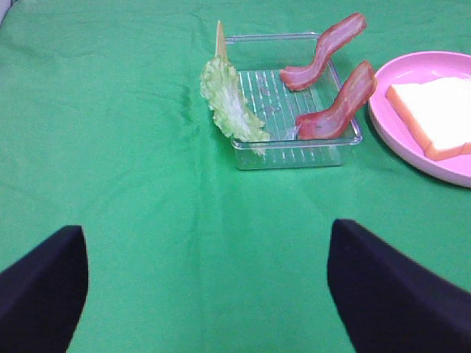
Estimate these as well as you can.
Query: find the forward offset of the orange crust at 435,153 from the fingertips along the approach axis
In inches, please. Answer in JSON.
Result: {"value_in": 12.0}
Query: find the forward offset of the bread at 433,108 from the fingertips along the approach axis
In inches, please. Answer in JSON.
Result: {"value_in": 13.9}
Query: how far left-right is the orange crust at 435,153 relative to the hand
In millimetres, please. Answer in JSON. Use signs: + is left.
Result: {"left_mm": -253}
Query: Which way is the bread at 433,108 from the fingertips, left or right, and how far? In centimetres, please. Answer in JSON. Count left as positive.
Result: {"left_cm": -26.9}
